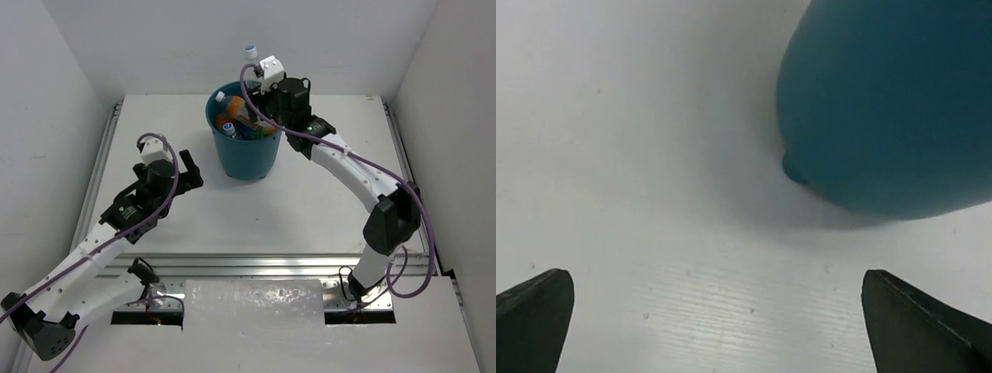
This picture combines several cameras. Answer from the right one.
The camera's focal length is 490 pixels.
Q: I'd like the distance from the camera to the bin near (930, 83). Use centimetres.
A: approx. 22.8 centimetres
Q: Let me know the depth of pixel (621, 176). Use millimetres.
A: approx. 392 millimetres
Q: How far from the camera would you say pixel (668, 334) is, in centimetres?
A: approx. 36.5 centimetres
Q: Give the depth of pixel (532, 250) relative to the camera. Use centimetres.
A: approx. 35.4 centimetres
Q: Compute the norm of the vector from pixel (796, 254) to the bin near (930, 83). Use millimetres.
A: approx. 220 millimetres
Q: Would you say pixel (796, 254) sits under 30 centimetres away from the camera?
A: no
